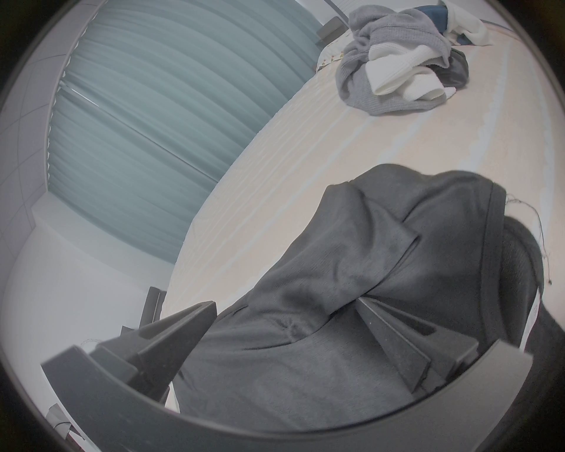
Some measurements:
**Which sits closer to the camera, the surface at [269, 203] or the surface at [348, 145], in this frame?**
surface at [348, 145]

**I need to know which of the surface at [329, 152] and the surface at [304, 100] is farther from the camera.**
surface at [304, 100]

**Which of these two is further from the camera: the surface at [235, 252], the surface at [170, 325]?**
surface at [235, 252]

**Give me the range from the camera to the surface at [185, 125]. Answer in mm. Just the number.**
1011

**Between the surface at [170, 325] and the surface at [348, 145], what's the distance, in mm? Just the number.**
251

